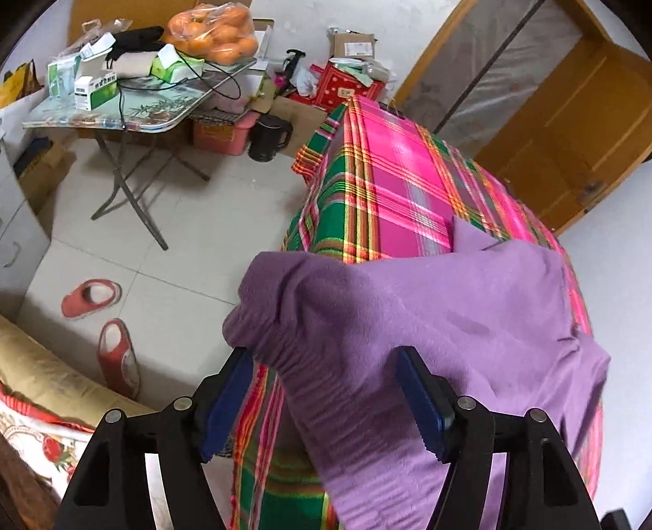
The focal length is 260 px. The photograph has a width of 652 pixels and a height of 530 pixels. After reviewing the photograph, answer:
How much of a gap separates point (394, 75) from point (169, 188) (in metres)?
1.195

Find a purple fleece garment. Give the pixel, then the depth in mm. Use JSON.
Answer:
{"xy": [435, 312], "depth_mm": 153}

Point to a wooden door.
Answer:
(584,126)

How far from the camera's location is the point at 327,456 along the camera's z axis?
0.321 feet

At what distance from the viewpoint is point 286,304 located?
120mm

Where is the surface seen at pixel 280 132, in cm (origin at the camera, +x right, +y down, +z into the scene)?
(-22.4, -65.1, 115.0)

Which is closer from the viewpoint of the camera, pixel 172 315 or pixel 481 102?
pixel 172 315

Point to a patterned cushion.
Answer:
(37, 393)

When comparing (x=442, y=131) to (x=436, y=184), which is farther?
(x=442, y=131)

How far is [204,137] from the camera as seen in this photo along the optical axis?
1.076 m

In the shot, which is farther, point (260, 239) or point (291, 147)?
point (291, 147)

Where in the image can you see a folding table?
[114, 114]

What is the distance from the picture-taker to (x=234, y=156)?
119.9 cm

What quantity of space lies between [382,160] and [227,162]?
111.5 cm

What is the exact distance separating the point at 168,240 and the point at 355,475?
996 millimetres

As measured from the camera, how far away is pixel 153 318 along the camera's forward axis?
0.703 meters

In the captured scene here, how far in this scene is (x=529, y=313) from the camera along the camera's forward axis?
0.192 metres

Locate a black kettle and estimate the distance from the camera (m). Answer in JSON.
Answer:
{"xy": [268, 137], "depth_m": 1.146}

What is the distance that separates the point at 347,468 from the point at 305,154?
1.748ft

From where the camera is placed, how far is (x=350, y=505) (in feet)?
0.284

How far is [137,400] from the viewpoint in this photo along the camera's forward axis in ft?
1.803

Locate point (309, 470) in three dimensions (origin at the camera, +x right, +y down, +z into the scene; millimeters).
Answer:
(-9, 103, 102)
